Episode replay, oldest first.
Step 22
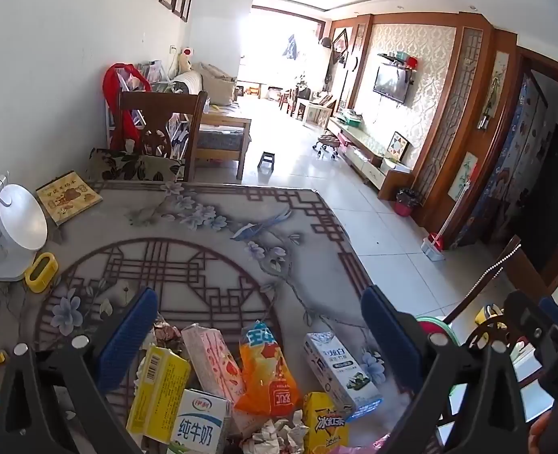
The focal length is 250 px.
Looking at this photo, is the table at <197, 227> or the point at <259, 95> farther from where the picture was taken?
point at <259, 95>

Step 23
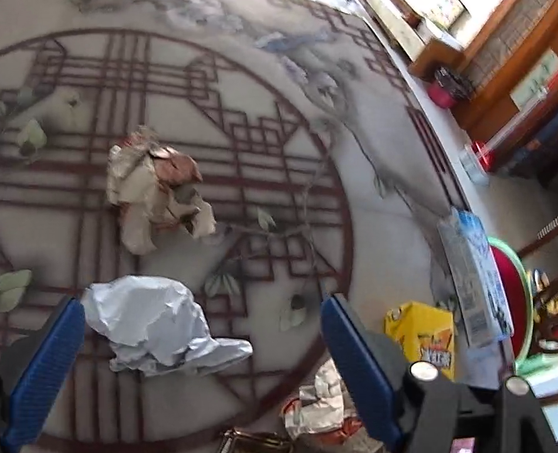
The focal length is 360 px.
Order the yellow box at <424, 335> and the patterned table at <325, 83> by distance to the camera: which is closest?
yellow box

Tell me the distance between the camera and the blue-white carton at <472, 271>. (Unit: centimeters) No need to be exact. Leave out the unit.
35

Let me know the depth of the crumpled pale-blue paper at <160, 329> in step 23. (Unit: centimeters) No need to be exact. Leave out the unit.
18

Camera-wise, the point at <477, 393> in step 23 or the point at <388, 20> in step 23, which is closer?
point at <477, 393> in step 23

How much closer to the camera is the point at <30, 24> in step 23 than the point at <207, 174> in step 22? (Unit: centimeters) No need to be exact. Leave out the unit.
190

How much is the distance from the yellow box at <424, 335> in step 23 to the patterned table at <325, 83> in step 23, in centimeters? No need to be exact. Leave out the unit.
33

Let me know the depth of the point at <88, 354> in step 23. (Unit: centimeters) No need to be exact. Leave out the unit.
20

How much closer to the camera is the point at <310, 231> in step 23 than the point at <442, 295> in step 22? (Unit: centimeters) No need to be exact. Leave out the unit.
132

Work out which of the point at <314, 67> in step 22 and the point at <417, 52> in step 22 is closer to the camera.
point at <417, 52> in step 22

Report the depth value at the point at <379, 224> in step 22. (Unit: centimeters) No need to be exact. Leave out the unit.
222

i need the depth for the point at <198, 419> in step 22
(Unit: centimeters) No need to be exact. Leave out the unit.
19

